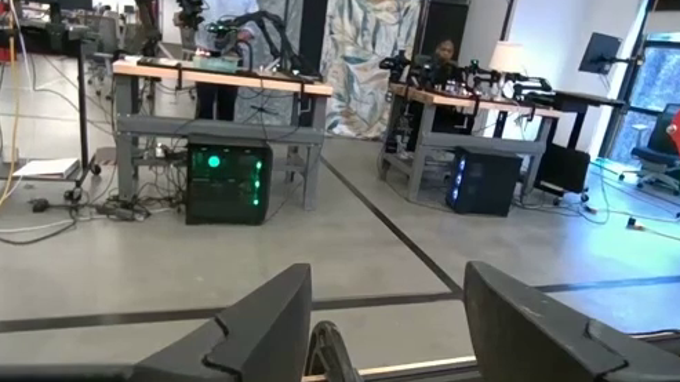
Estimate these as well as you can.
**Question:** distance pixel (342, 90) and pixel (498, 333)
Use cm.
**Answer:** I get 570.2 cm.

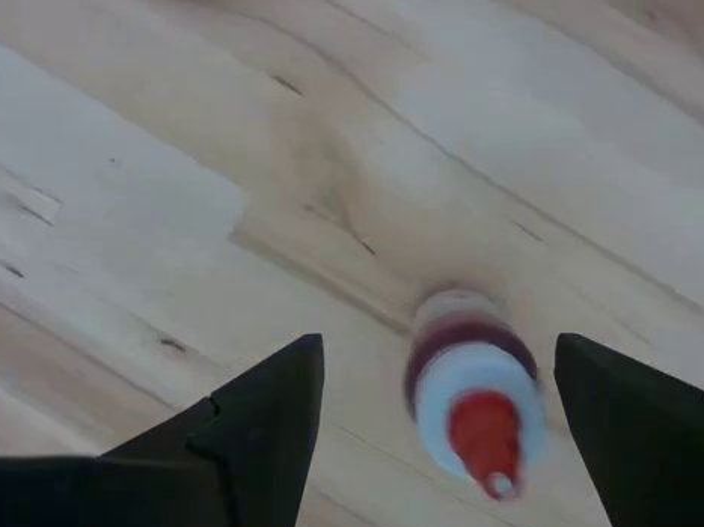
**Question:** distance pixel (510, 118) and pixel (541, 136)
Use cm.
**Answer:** I get 1.4 cm.

